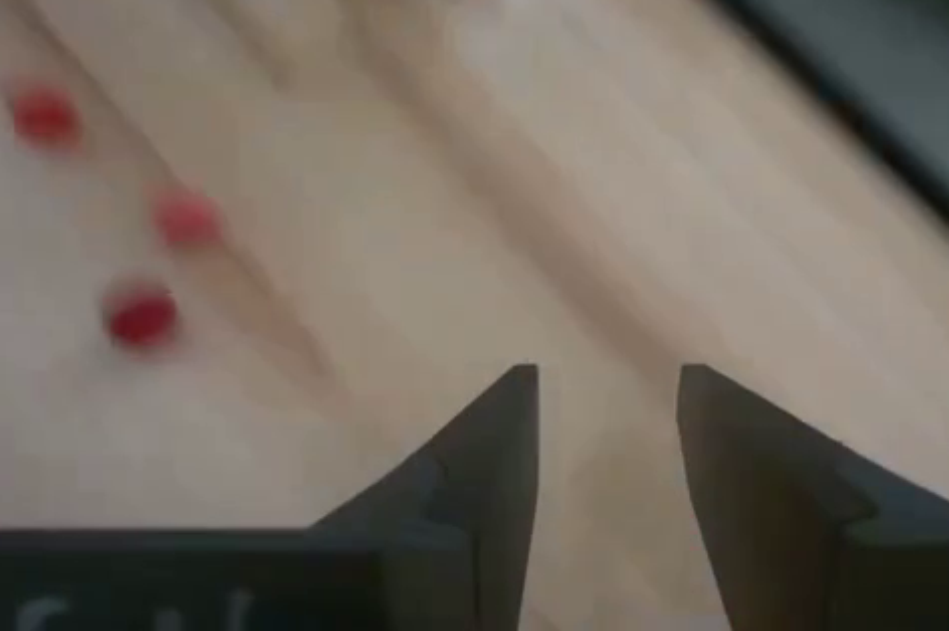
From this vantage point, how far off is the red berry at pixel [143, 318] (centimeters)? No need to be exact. 26 cm from the camera.
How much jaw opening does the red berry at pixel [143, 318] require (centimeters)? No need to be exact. Around 3 cm across.
